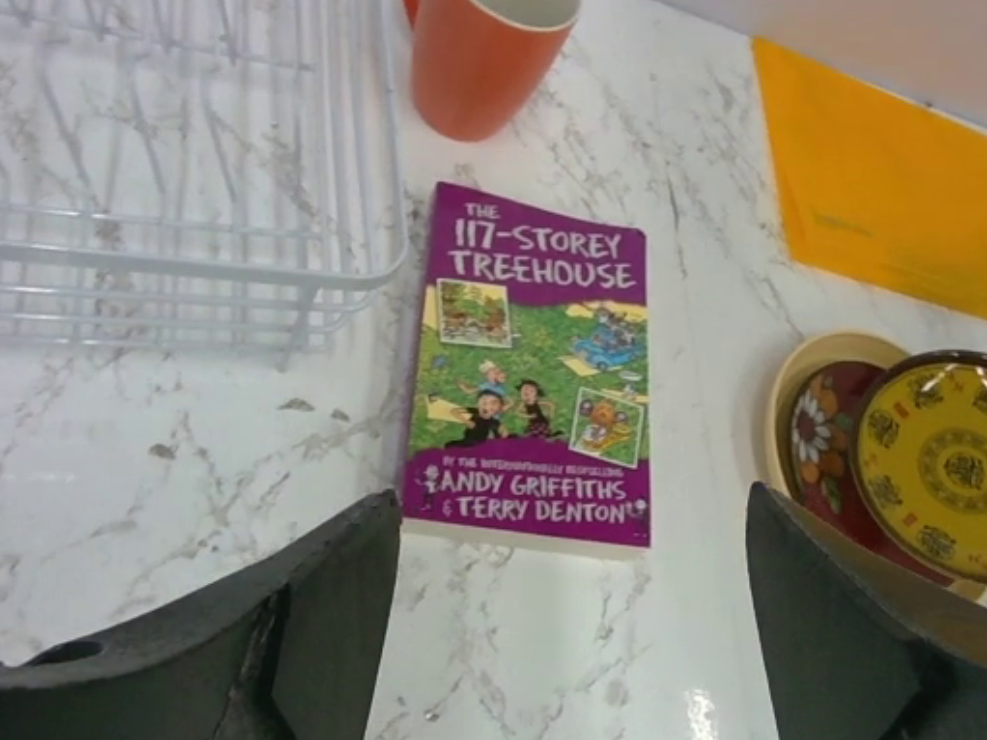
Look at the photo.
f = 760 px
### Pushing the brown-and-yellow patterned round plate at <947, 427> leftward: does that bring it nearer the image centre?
Yes.

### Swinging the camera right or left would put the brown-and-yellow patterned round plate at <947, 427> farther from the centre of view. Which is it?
Left.

